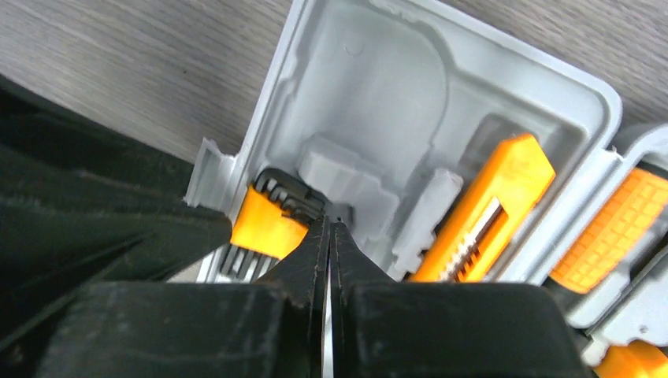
I'm trying to tell which is farther from the camera, point (299, 283) or the grey case located at (370, 71).
=> Of the pair point (299, 283) and the grey case located at (370, 71), the one farther out is the grey case located at (370, 71).
How far does the camera sit from the ribbed orange handle located at (622, 228), in cm?
=> The estimated depth of the ribbed orange handle located at (622, 228) from the camera is 12.3 cm.
Give me the range from the camera to point (603, 91). Use cm.
=> Along the camera's viewing axis, point (603, 91) is 11.2 cm out.
what's the real distance the ribbed orange handle located at (622, 228) to the orange utility knife located at (484, 198)
Use cm.
=> Straight-line distance, the ribbed orange handle located at (622, 228) to the orange utility knife located at (484, 198): 5.1 cm.
If I drew a straight line from point (45, 168) to point (395, 16), how long would it be, in cm?
=> The 3D distance between point (45, 168) and point (395, 16) comes to 11.7 cm.
Which is nearest the camera out of point (651, 87) and point (45, 168)?
=> Depth-wise, of point (651, 87) and point (45, 168), the nearer is point (45, 168).
camera to the orange utility knife located at (484, 198) distance pls
Use cm.
=> Relative to the camera, the orange utility knife located at (484, 198) sits at a depth of 12.8 cm.
